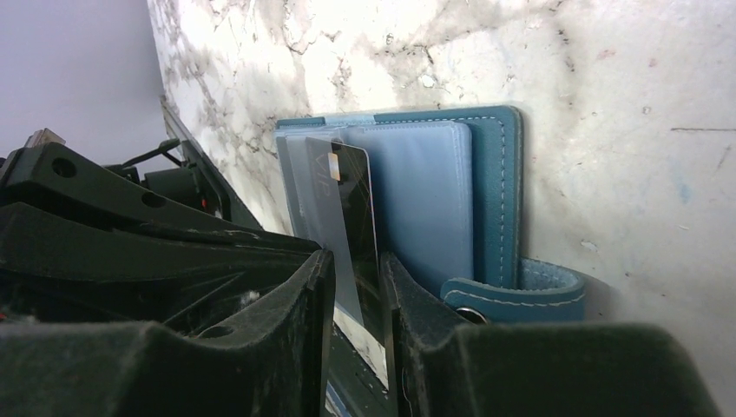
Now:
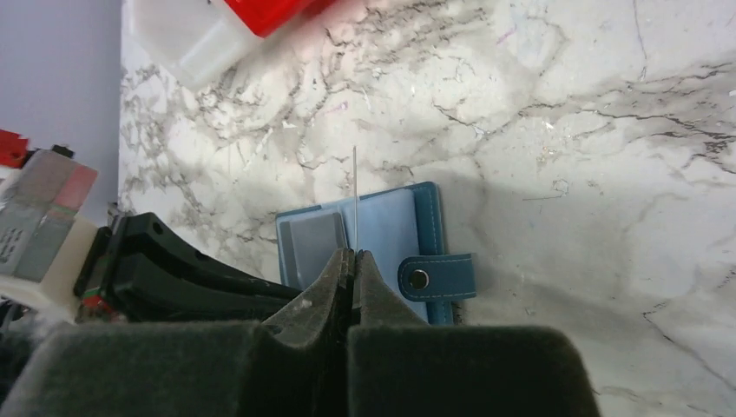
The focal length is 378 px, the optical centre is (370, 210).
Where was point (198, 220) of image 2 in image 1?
[216, 120]
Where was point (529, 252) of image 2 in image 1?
[662, 254]
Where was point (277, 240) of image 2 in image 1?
[277, 156]
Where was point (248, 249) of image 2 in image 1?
[257, 162]
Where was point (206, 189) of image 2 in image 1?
[215, 83]
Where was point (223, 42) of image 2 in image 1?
out of view
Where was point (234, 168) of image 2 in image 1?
[231, 54]
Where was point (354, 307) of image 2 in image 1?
on the gripper
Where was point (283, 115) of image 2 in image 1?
out of view
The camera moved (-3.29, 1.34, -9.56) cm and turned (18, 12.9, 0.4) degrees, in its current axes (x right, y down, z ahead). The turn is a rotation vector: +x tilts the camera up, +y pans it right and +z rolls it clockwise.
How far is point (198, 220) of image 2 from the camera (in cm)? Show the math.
Same point in image 1: (216, 120)
Lens distortion: small
Without the rotation = (216, 120) rotated by (-18, -12.9, -0.4) degrees = (110, 239)
Shift in x = 110 - 198 = -88 px
Pixels from centre = 110 - 370 = -260 px
Depth = (focal length · move right - pixels from centre · move ahead) / shift = (378 · (-3.29) - (-260) · (-9.56)) / (-88) = (-1243.62 - 2485.6) / (-88) = -3729.22 / (-88) = 42.4 cm
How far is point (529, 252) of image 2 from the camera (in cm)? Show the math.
Same point in image 1: (662, 254)
Lens distortion: small
Without the rotation = (662, 254) rotated by (-18, -12.9, -0.4) degrees = (562, 367)
Shift in y = 367 - 252 = 115 px
Pixels from centre = 367 - 210 = 157 px
Depth = (focal length · move down - pixels from centre · move ahead) / shift = (378 · 1.34 - 157 · (-9.56)) / 115 = (506.52 - (-1500.92)) / 115 = 2007.44 / 115 = 17.5 cm
